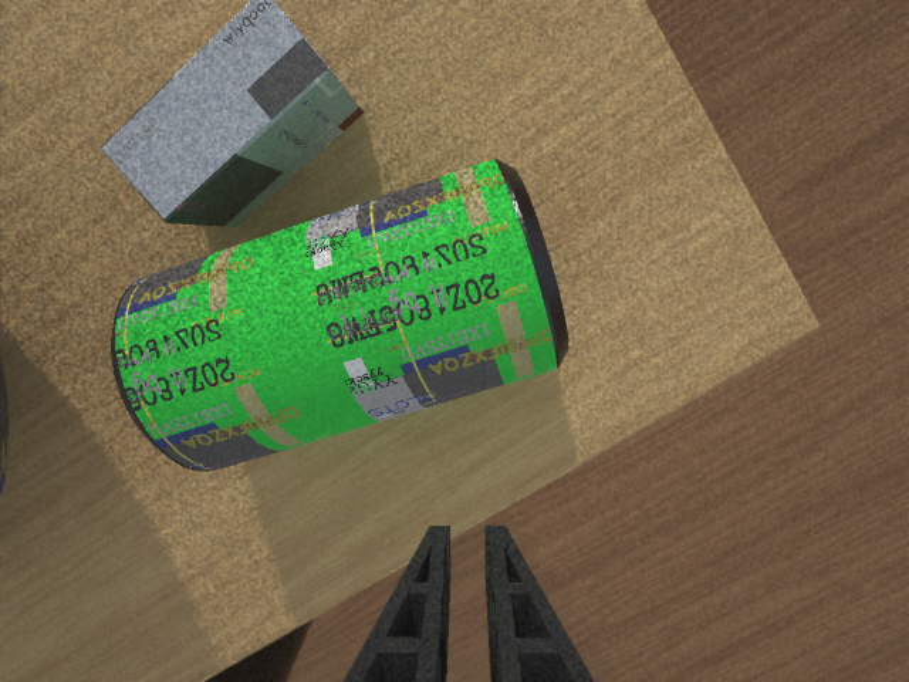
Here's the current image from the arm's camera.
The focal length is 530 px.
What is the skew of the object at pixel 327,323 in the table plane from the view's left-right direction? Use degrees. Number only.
18
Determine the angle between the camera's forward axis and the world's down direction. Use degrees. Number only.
11
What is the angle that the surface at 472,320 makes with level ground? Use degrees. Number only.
11
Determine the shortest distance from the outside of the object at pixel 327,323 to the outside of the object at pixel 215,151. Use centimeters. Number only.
1
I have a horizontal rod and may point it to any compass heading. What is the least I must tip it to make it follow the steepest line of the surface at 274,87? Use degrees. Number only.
0
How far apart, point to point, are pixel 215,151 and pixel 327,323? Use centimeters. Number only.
6
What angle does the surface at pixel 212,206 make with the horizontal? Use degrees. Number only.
90
